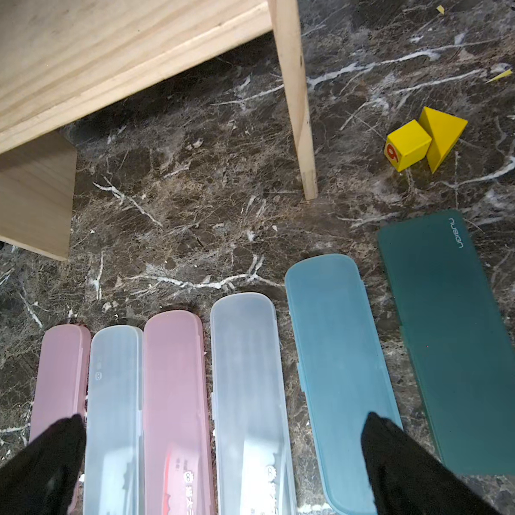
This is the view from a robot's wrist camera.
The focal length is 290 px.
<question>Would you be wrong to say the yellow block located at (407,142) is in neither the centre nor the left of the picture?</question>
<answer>no</answer>
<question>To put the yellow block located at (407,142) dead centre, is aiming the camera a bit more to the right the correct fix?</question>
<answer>yes</answer>
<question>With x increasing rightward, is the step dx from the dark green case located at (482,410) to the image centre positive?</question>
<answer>no</answer>
